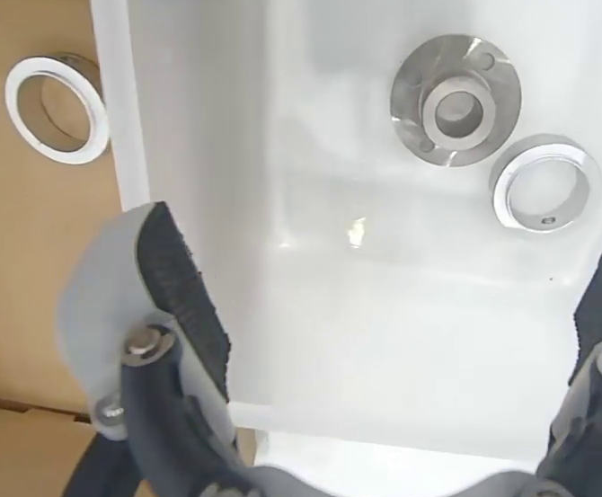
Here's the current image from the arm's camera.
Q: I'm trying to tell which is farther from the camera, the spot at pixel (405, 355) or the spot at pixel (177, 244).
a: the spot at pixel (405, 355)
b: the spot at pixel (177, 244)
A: a
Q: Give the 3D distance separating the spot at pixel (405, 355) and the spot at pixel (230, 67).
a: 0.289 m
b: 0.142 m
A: b
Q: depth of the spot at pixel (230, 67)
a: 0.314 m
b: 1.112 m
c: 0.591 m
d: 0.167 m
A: d
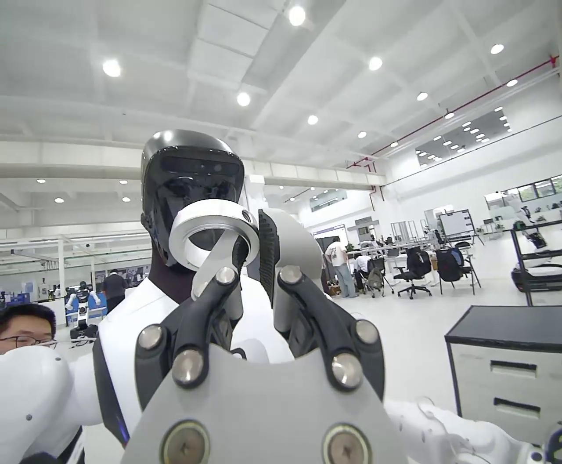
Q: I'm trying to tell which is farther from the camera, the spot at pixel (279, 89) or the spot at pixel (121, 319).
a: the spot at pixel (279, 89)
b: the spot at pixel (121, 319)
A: a
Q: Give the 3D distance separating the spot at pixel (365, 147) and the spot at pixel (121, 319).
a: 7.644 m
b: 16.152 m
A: a
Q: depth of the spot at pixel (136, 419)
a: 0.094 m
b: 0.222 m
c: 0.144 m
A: b
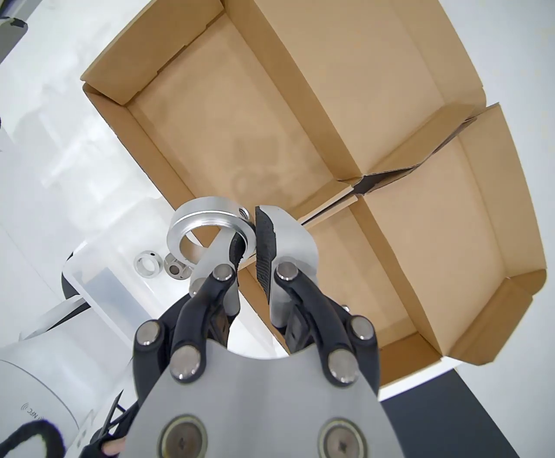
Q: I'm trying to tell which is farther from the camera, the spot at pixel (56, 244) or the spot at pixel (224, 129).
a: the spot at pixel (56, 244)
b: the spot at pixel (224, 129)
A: a
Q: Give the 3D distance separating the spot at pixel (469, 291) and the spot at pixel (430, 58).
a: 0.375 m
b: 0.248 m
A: a
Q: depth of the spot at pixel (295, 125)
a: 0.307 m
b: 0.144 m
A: a
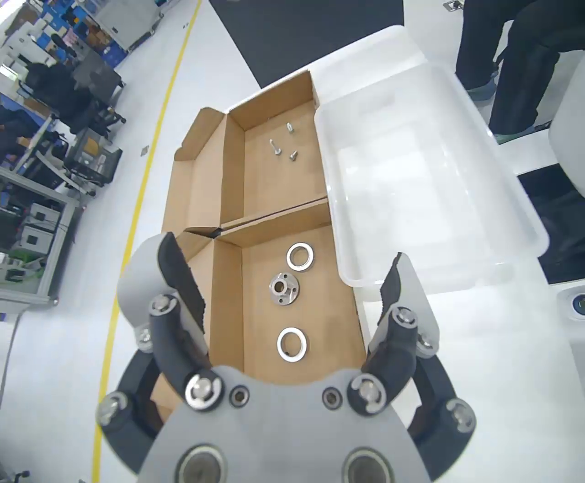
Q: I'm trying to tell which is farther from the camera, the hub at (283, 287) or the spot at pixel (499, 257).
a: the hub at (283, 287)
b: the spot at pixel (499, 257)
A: a
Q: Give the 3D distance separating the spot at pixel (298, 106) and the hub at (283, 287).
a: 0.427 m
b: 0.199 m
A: a
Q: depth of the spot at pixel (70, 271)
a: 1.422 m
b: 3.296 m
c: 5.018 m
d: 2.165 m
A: d
